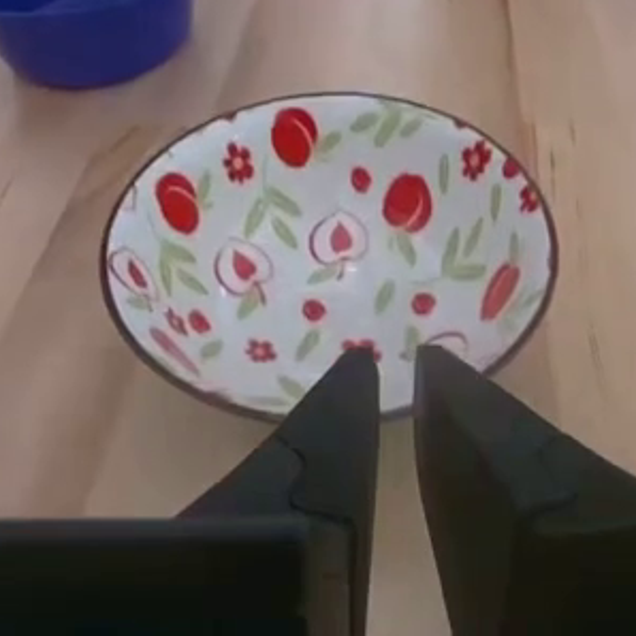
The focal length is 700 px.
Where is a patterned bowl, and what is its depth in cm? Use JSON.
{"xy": [331, 227], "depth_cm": 23.7}
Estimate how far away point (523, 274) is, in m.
0.184
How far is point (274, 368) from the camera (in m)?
0.210
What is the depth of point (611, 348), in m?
0.224
